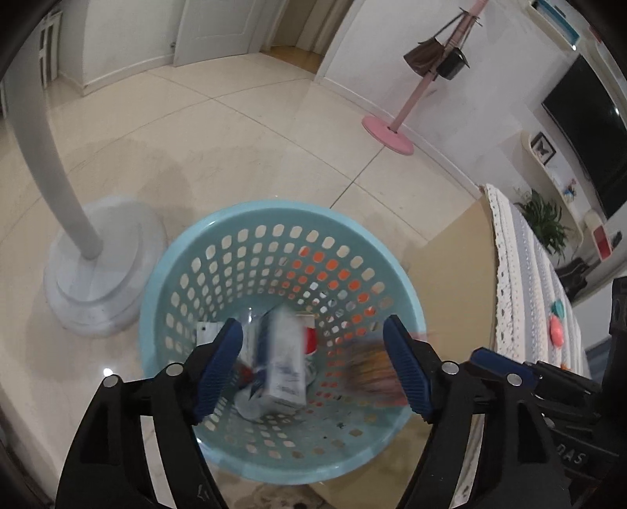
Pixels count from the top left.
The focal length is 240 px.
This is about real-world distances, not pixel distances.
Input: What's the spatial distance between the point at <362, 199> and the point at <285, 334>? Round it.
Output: Approximately 68 centimeters.
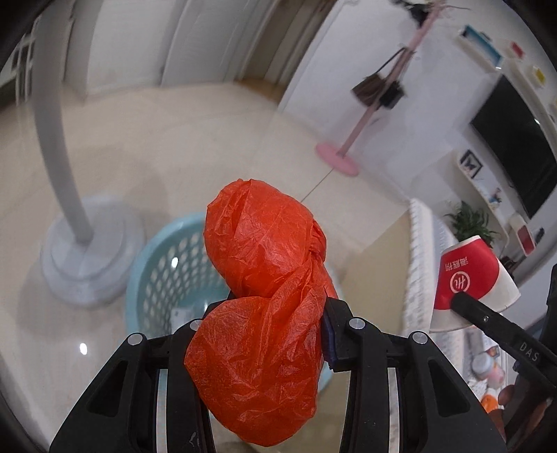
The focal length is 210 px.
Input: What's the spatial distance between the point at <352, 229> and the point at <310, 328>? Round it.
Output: Approximately 98 centimeters.
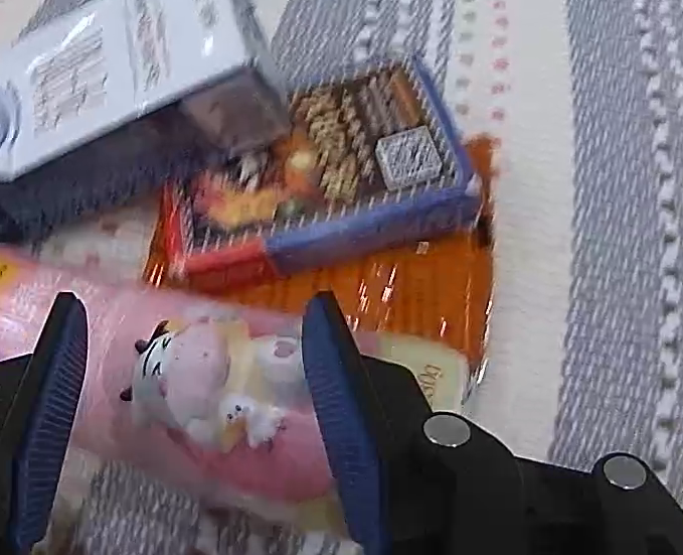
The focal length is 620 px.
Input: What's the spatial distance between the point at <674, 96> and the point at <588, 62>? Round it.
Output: Approximately 4 centimeters.
